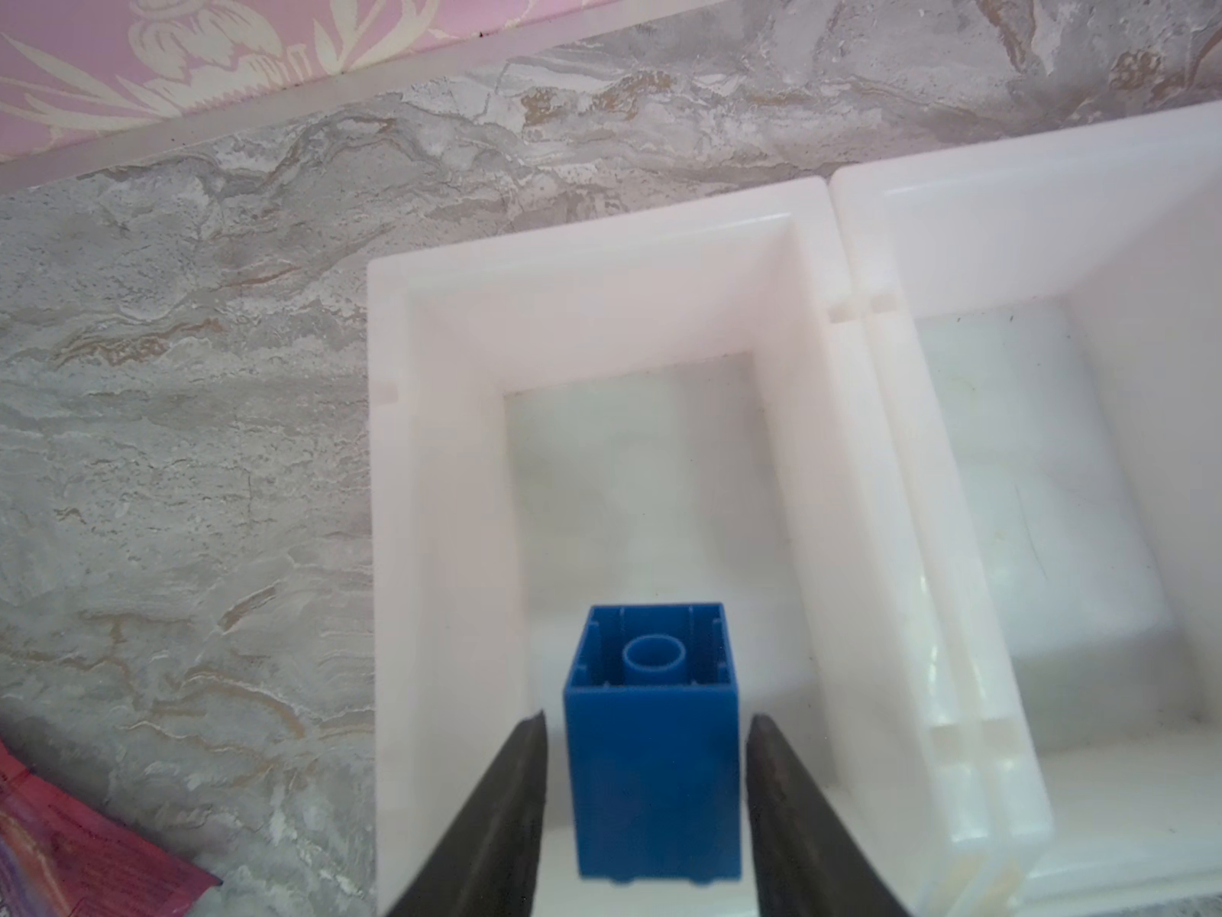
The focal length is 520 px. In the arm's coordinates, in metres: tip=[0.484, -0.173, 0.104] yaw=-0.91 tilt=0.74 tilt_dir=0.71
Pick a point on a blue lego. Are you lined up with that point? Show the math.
Blue lego: at (624, 695)
Going straight down, the gripper lands at: (647, 741)
Gap right in the picture ≈ -0.003 m
Gap up in the picture ≈ 0.009 m
Picture right, in the arm's axes = (cos(yaw), sin(yaw)) = (cos(-0.91), sin(-0.91)) = (0.614, -0.790)
Picture up, in the arm's axes = (-sin(yaw), cos(yaw)) = (0.790, 0.614)
Move = gap right × picture right + gap up × picture up = -0.003 × (0.614, -0.790) + 0.009 × (0.790, 0.614) = (0.005, 0.008) m
Goal = tip + move = (0.484, -0.173) + (0.005, 0.008) = (0.489, -0.165) m
Length of the move = √(0.005² + 0.008²) = 0.009 m
Lined up (within 0.02 m)? 0.009 < 0.02, so yes
